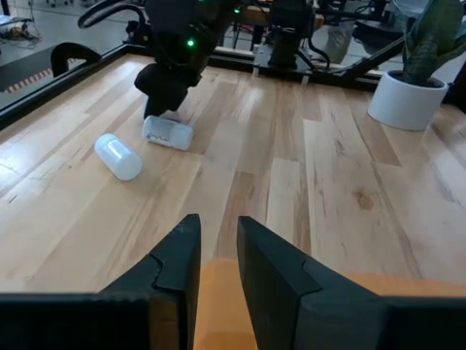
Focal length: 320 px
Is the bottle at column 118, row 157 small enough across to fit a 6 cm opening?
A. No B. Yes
B
